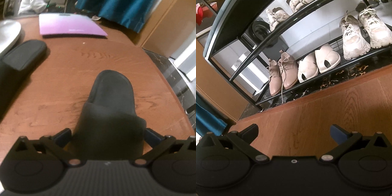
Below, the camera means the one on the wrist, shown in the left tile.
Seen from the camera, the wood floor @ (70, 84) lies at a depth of 222 mm.
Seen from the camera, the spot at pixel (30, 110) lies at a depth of 164 mm.
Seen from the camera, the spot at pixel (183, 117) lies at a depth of 302 mm.
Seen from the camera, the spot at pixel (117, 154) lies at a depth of 112 mm.
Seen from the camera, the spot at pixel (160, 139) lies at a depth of 91 mm.
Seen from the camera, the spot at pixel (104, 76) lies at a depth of 192 mm.
